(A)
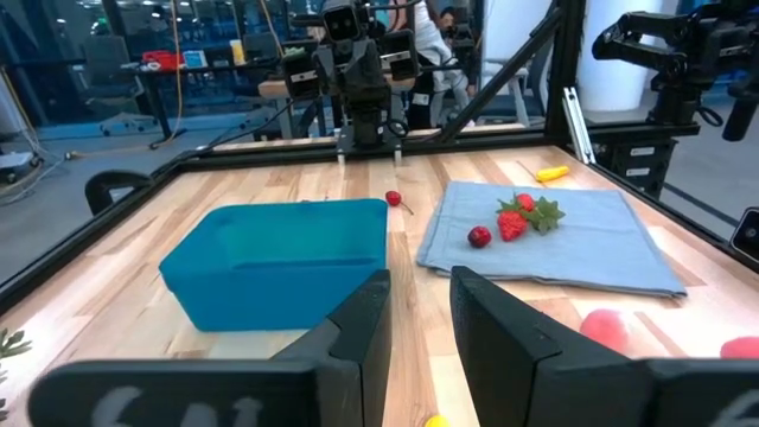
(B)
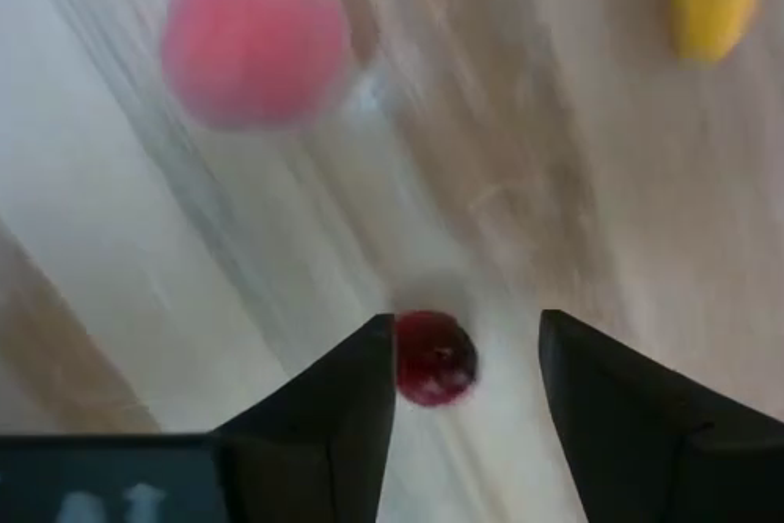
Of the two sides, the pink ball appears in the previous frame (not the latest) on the right.
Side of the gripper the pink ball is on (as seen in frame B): left
